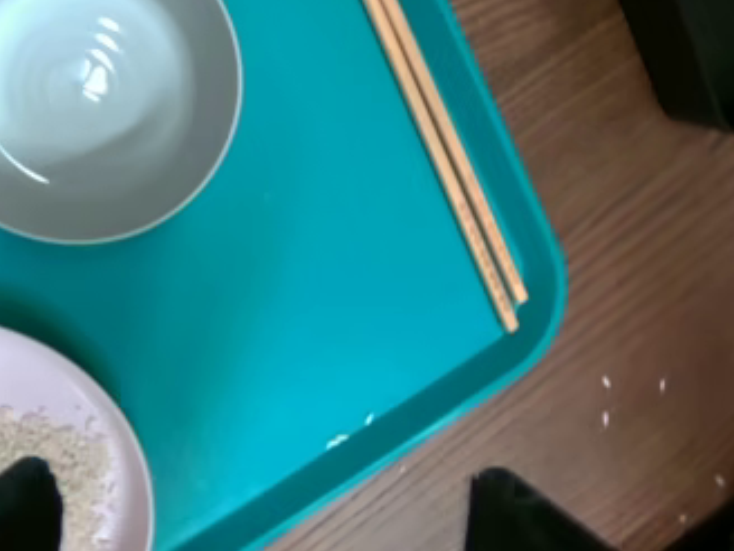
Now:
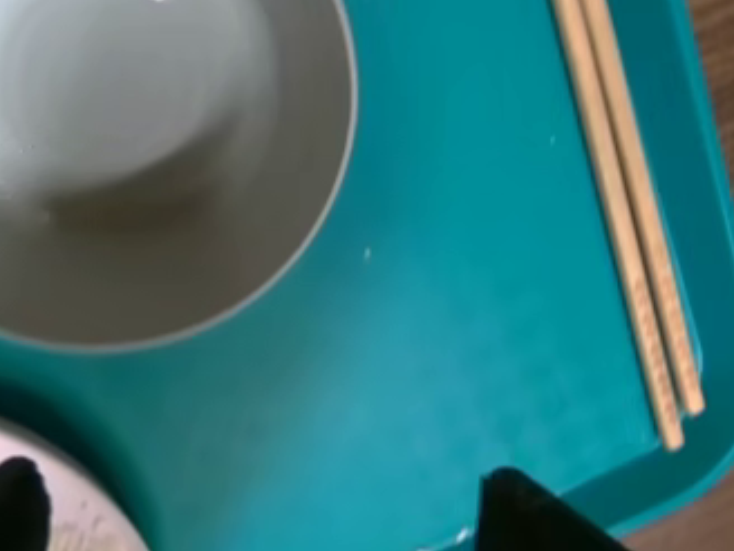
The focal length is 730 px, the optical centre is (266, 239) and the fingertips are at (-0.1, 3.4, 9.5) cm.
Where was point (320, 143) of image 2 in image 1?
[221, 107]
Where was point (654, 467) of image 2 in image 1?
[502, 347]
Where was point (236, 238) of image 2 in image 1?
[165, 180]
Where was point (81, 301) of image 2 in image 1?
[70, 225]
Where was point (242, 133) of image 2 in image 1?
[170, 114]
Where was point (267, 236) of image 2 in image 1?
[186, 175]
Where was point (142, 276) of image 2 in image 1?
[109, 210]
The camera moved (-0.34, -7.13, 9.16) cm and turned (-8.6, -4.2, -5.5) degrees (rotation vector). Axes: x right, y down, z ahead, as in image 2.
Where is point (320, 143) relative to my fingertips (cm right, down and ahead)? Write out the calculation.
Match in image 1: (221, 107)
Lens distortion: small
With the camera's turn undone = (221, 107) rotated by (8.6, 4.2, 5.5) degrees = (293, -11)
Disparity in y = -11 - 143 = -154 px
Pixels from centre = -11 - 239 = -250 px
Depth = (focal length * move down - pixels from centre * move ahead) / disparity = (730 * (-7.13) - (-250) * 9.16) / (-154) = (-5204.9 - (-2290)) / (-154) = -2914.9 / (-154) = 18.9 cm
Right of the camera = (x - centre x) * depth / focal length = (320 - 266) * 18.9 / 730 = 1.4 cm
Down from the camera = (y - centre y) * depth / focal length = (143 - 239) * 18.9 / 730 = -2.5 cm
Offset = (right, down, depth) - fingertips = (1.4, -2.5, 18.9) - (-0.1, 3.4, 9.5) = (1.5, -5.9, 9.4) cm
If I closed now, would that point be between the fingertips? no
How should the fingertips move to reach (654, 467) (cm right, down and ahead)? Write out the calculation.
Match in image 1: (502, 347)
Lens distortion: small
With the camera's turn undone = (502, 347) rotated by (8.6, 4.2, 5.5) degrees = (553, 263)
Disparity in y = 263 - 467 = -204 px
Pixels from centre = 263 - 239 = 24 px
Depth = (focal length * move down - pixels from centre * move ahead) / disparity = (730 * (-7.13) - 24 * 9.16) / (-204) = (-5204.9 - 219.84) / (-204) = -5424.74 / (-204) = 26.6 cm
Right of the camera ~ 14.3 cm
Down from the camera ~ 8.4 cm
Offset = (right, down, depth) - fingertips = (14.3, 8.4, 26.6) - (-0.1, 3.4, 9.5) = (14.4, 5.0, 17.1) cm
If I closed now, would that point be between the fingertips? no
